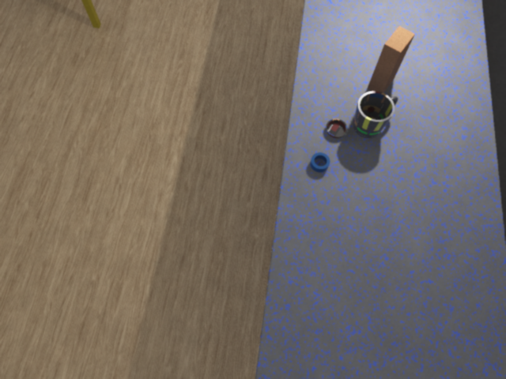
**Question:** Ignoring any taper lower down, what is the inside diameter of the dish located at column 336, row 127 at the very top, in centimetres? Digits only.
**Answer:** 4.9

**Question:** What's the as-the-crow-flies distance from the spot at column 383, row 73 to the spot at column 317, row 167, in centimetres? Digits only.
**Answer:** 30.6

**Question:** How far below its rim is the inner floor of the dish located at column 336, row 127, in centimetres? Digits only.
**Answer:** 1.0

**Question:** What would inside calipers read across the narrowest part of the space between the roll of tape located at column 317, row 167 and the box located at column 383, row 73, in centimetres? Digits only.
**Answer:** 25.3

